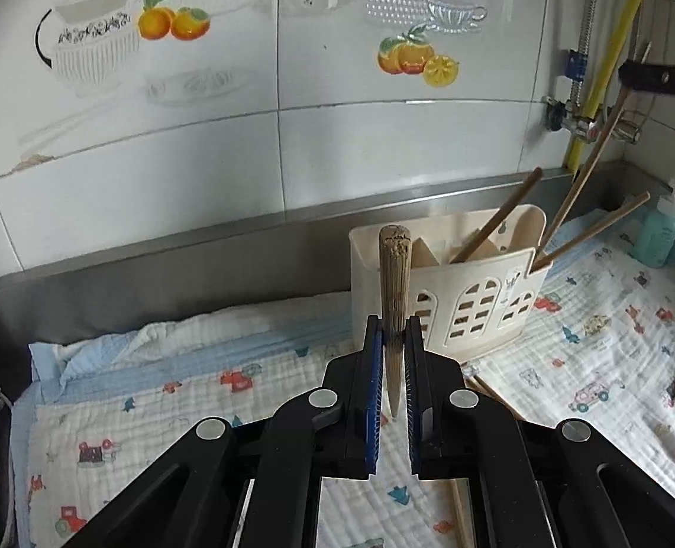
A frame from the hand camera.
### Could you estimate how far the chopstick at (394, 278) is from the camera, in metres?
0.112 m

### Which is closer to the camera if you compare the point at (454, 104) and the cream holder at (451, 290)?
the cream holder at (451, 290)

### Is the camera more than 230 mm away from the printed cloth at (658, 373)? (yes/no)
yes

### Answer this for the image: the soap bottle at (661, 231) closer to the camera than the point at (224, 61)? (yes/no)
no

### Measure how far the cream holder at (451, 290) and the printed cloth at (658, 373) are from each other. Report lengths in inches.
12.1 in

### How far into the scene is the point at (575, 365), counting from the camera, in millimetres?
334 mm

